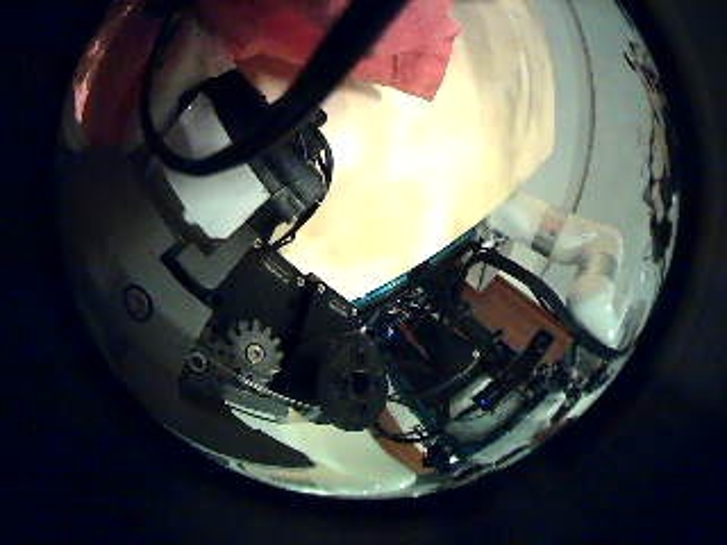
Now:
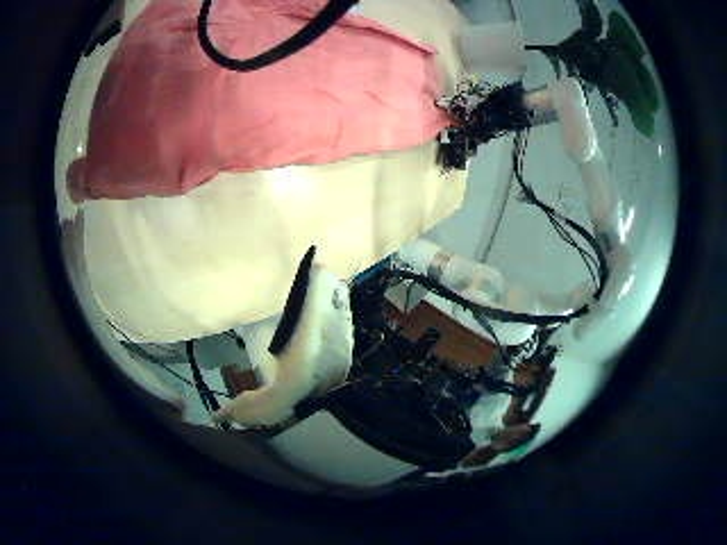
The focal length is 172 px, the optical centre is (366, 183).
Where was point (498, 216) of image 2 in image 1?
[583, 170]
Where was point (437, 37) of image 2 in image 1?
out of view
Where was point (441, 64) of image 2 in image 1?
out of view
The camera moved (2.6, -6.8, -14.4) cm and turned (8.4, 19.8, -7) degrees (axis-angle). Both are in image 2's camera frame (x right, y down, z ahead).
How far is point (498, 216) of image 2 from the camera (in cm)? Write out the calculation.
Same point in image 1: (583, 170)
Lens distortion: too large to triangulate
Estimated depth: about 94.3 cm
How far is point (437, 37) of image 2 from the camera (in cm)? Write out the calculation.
Same point in image 1: out of view, so can't triangulate
Estimated depth: about 32.9 cm
